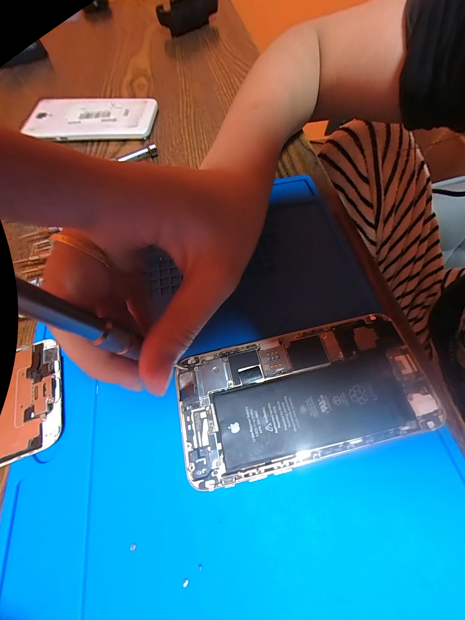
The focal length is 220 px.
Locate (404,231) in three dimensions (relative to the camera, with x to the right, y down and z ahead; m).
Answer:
(0.218, -0.100, 0.284)

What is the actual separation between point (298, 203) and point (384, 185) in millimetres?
139

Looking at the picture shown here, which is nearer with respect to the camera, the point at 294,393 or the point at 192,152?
the point at 294,393

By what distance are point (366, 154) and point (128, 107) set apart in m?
0.277

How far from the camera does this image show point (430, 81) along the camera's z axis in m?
0.148

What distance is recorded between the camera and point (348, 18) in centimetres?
17.7

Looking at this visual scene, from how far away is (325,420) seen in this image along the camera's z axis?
118 millimetres

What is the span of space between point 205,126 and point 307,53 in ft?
0.382

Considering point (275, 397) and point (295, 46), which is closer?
point (275, 397)

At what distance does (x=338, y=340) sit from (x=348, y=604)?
5.45 inches

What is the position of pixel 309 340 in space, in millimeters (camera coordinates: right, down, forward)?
(47, 19, 137)

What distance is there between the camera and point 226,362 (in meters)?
0.133

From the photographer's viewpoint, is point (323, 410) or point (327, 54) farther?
point (327, 54)

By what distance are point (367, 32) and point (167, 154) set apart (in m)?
0.188

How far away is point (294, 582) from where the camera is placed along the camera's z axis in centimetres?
12.8

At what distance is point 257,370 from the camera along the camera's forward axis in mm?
131

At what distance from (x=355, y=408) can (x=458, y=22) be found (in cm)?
23.5

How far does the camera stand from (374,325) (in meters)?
0.138

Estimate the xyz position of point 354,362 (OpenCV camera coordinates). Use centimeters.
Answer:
(7.1, 3.1, 13.0)

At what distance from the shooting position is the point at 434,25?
0.461 feet

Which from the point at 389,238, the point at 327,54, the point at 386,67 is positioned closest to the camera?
the point at 386,67

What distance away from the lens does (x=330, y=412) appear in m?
0.119

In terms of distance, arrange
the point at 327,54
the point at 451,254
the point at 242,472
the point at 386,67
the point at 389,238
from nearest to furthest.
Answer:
the point at 242,472
the point at 386,67
the point at 327,54
the point at 389,238
the point at 451,254
